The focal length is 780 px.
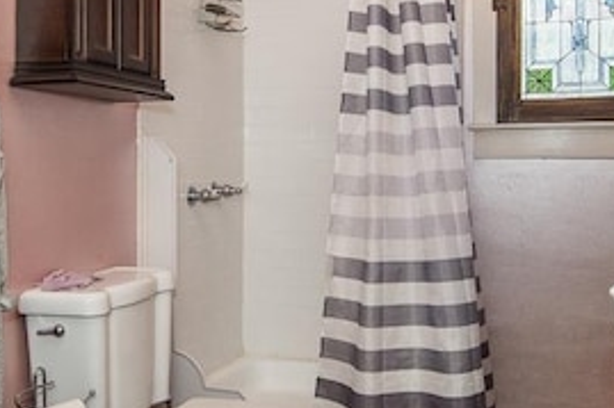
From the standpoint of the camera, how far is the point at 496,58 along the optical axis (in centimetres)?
314

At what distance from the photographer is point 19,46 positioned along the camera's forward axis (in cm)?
192

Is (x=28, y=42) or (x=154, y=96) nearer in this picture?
(x=28, y=42)

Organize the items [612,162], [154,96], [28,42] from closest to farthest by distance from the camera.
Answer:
[28,42], [154,96], [612,162]

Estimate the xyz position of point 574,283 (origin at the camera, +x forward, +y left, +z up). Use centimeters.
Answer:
(311, -104, -31)

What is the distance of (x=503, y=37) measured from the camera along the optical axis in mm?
3142

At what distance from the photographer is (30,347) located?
6.37 feet

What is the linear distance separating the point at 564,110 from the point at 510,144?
247mm

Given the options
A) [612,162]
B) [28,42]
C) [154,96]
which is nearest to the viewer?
[28,42]

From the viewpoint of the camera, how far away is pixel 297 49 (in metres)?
3.33

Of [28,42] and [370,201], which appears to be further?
[370,201]

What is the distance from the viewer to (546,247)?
10.3 feet

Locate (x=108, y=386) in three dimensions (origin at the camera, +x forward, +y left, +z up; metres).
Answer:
(1.92, 0.49, -0.45)

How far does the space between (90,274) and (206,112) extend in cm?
106

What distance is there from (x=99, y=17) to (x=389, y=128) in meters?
0.95

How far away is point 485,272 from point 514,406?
55 cm

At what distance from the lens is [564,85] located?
3109 mm

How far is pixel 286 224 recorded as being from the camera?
337cm

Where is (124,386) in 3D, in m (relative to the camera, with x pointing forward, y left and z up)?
(1.98, 0.46, -0.46)

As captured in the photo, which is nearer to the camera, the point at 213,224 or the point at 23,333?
the point at 23,333

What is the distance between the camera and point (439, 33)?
2409mm

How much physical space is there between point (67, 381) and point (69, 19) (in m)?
0.89

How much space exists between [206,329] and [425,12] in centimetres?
147
